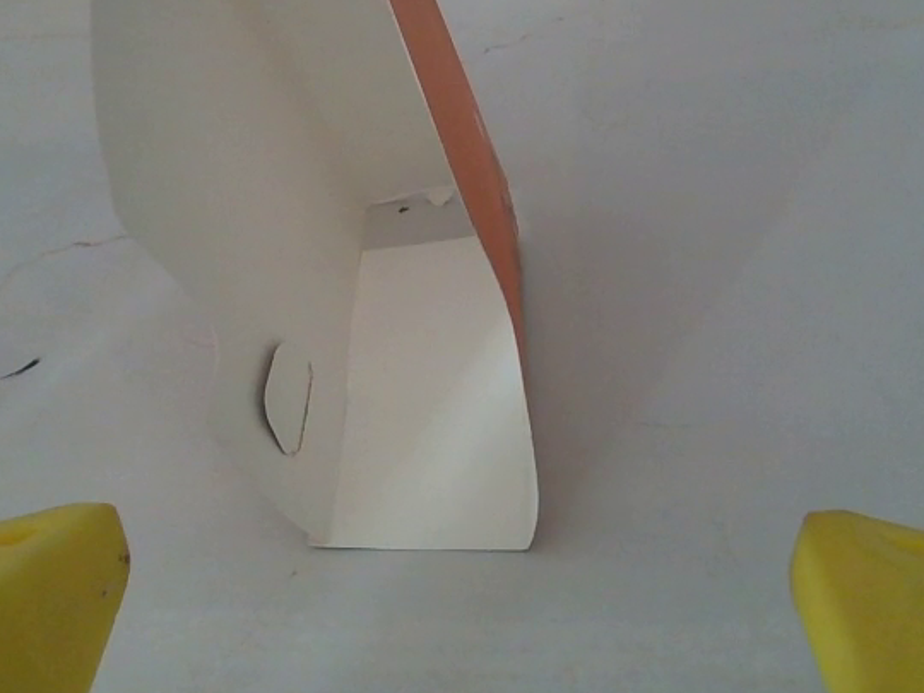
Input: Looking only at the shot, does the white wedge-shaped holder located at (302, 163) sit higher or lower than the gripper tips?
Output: higher
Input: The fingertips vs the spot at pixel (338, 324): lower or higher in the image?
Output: lower
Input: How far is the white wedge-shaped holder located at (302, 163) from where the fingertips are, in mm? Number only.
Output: 134
